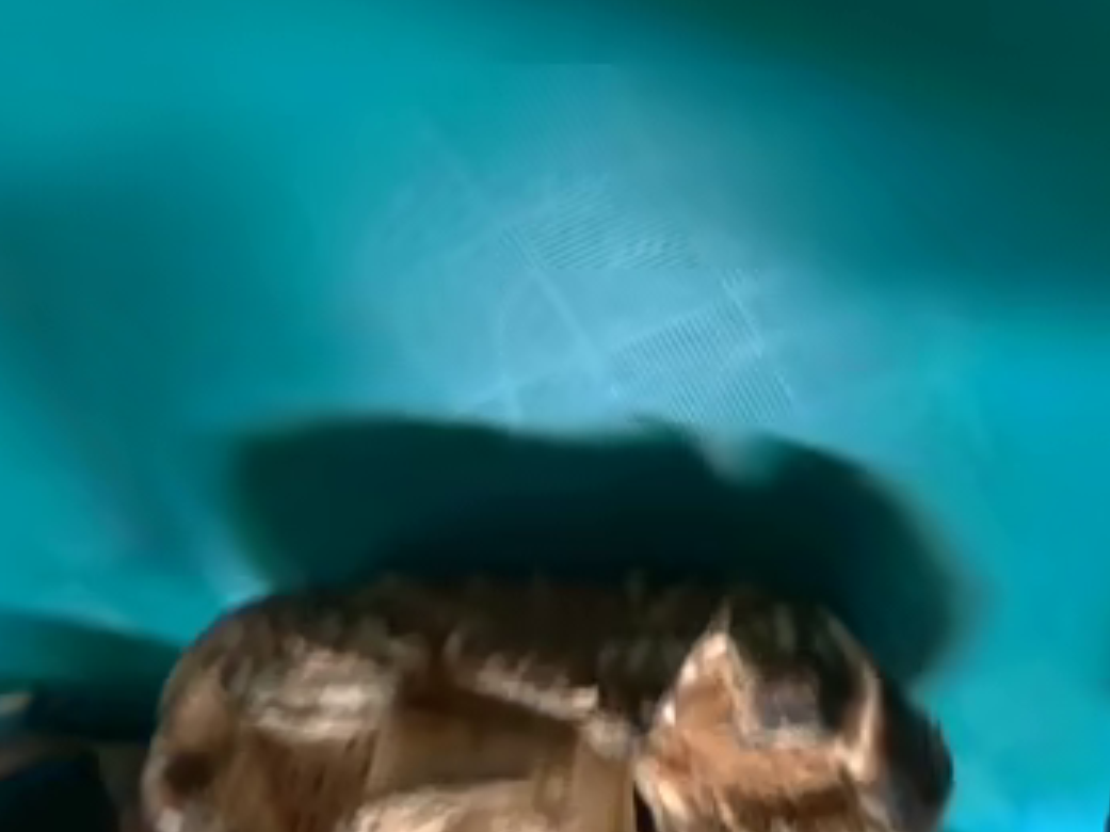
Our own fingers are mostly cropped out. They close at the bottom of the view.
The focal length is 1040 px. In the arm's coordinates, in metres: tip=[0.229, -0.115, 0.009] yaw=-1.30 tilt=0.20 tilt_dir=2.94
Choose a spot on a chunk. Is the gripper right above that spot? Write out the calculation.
Chunk: pixel (548, 772)
Where the gripper would land: (603, 806)
Error right in the image ≈ -0.005 m
Error up in the image ≈ 0.005 m
Image right, in the arm's axes = (cos(yaw), sin(yaw)) = (cos(-1.30), sin(-1.30)) = (0.267, -0.964)
Image up, in the arm's axes = (-sin(yaw), cos(yaw)) = (0.964, 0.267)
Move = error right * image right + error up * image up = -0.005 * (0.267, -0.964) + 0.005 * (0.964, 0.267) = (0.003, 0.006) m
Target = tip + move = (0.229, -0.115) + (0.003, 0.006) = (0.232, -0.109) m
Length of the move = sqrt(0.003^2 + 0.006^2) = 0.007 m
Lined up (within 0.02 m)? 0.007 < 0.02, so yes
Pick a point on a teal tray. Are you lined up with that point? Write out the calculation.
Teal tray: pixel (868, 244)
Where the gripper would land: (603, 806)
Error right in the image ≈ 0.018 m
Error up in the image ≈ 0.049 m
Image right, in the arm's axes = (cos(yaw), sin(yaw)) = (cos(-1.30), sin(-1.30)) = (0.267, -0.964)
Image up, in the arm's axes = (-sin(yaw), cos(yaw)) = (0.964, 0.267)
Move = error right * image right + error up * image up = 0.018 * (0.267, -0.964) + 0.049 * (0.964, 0.267) = (0.052, -0.004) m
Target = tip + move = (0.229, -0.115) + (0.052, -0.004) = (0.281, -0.119) m
Length of the move = sqrt(0.052^2 + (-0.004)^2) = 0.052 m
Lined up (within 0.02 m)? 0.052 >= 0.02, so no
